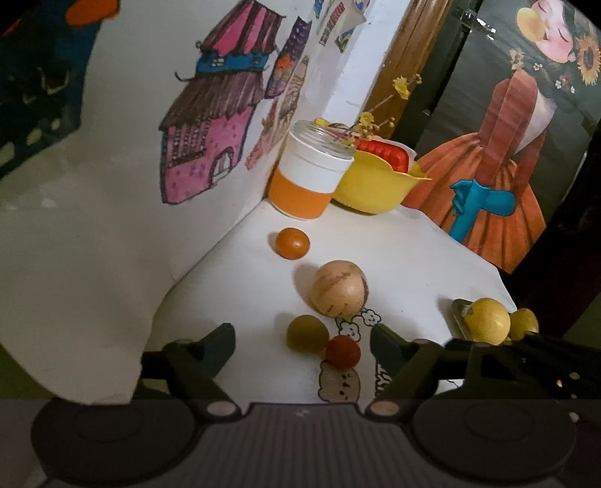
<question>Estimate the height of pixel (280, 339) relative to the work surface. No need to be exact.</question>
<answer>Its height is 0 centimetres.</answer>
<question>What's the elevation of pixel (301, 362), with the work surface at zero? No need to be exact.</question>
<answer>It's 0 centimetres up.</answer>
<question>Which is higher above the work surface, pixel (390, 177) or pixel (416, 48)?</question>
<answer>Pixel (416, 48) is higher.</answer>
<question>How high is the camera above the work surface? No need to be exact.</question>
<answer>The camera is at 15 centimetres.</answer>
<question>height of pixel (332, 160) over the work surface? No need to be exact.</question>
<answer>Its height is 8 centimetres.</answer>
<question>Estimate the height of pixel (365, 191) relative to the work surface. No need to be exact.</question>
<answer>It's 5 centimetres up.</answer>
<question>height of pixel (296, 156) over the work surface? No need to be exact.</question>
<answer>Its height is 7 centimetres.</answer>
